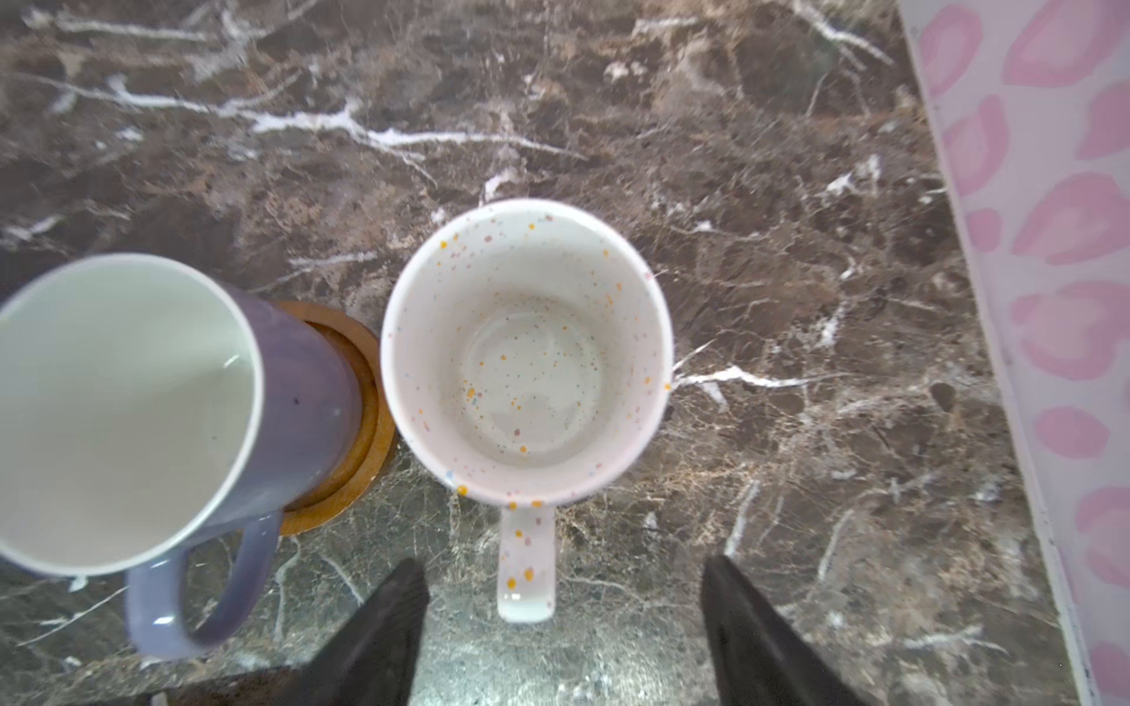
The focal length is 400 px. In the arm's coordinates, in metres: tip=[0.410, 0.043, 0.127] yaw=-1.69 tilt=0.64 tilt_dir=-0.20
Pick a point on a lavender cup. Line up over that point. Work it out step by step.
Lavender cup: pixel (122, 415)
Spot straight below the gripper: (551, 543)
Error right in the image ≈ -0.167 m
Error up in the image ≈ 0.038 m
Image right, in the arm's axes = (cos(yaw), sin(yaw)) = (cos(-1.69), sin(-1.69)) = (-0.119, -0.993)
Image up, in the arm's axes = (-sin(yaw), cos(yaw)) = (0.993, -0.119)
Move = error right × image right + error up × image up = -0.167 × (-0.119, -0.993) + 0.038 × (0.993, -0.119) = (0.058, 0.161) m
Goal = tip + move = (0.410, 0.043) + (0.058, 0.161) = (0.468, 0.204) m
Length of the move = √(0.058² + 0.161²) = 0.171 m
Lined up before the move (within 0.02 m)? 0.171 ≥ 0.02, so no
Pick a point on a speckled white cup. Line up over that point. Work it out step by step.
Speckled white cup: pixel (525, 349)
Spot straight below the gripper: (551, 543)
Error right in the image ≈ -0.011 m
Error up in the image ≈ 0.073 m
Image right, in the arm's axes = (cos(yaw), sin(yaw)) = (cos(-1.69), sin(-1.69)) = (-0.119, -0.993)
Image up, in the arm's axes = (-sin(yaw), cos(yaw)) = (0.993, -0.119)
Move = error right × image right + error up × image up = -0.011 × (-0.119, -0.993) + 0.073 × (0.993, -0.119) = (0.074, 0.002) m
Goal = tip + move = (0.410, 0.043) + (0.074, 0.002) = (0.484, 0.045) m
Length of the move = √(0.074² + 0.002²) = 0.074 m
Lined up before the move (within 0.02 m)? 0.074 ≥ 0.02, so no
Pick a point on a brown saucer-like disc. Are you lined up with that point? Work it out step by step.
Brown saucer-like disc: pixel (361, 440)
Spot straight below the gripper: (551, 543)
Error right in the image ≈ -0.094 m
Error up in the image ≈ 0.028 m
Image right, in the arm's axes = (cos(yaw), sin(yaw)) = (cos(-1.69), sin(-1.69)) = (-0.119, -0.993)
Image up, in the arm's axes = (-sin(yaw), cos(yaw)) = (0.993, -0.119)
Move = error right × image right + error up × image up = -0.094 × (-0.119, -0.993) + 0.028 × (0.993, -0.119) = (0.039, 0.090) m
Goal = tip + move = (0.410, 0.043) + (0.039, 0.090) = (0.449, 0.133) m
Length of the move = √(0.039² + 0.090²) = 0.098 m
Lined up (within 0.02 m)? 0.098 ≥ 0.02, so no
